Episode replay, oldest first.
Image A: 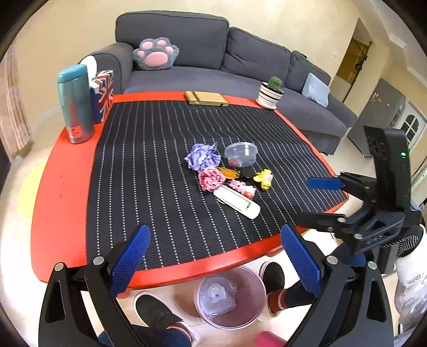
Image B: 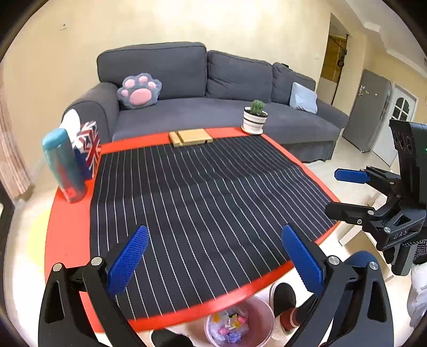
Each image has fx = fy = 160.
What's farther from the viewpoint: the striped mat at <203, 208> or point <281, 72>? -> My answer is point <281, 72>.
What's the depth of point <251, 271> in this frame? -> Somewhere near 0.228 m.
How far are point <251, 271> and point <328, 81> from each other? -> approx 3.983 m
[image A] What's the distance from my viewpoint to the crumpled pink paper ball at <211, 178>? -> The camera is 0.237 m from the crumpled pink paper ball at <211, 178>.
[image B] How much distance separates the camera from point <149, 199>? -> 0.309 m.
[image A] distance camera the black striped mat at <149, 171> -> 0.254 m, roughly.
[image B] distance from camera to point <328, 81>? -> Roughly 2.436 m from the viewpoint.
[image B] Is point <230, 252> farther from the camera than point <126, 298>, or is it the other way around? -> Point <230, 252> is further.
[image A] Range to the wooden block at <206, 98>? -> About 0.467 m from the camera.
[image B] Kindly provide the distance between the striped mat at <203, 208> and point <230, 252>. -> 0.104 m or so.
